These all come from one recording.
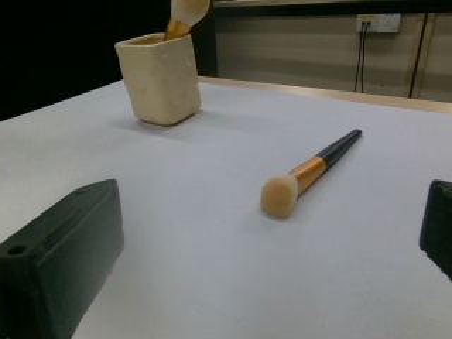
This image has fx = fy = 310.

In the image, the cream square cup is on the left.
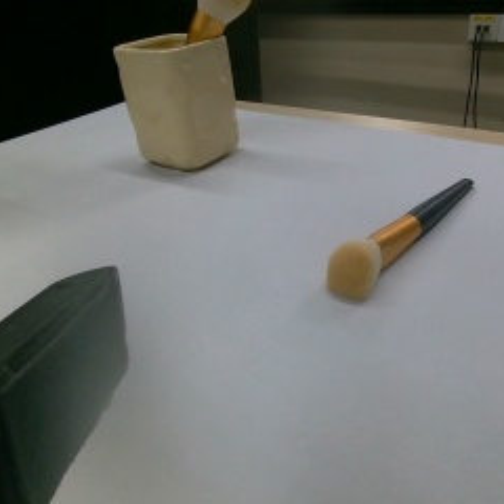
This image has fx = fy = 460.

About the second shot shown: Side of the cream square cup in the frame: left.
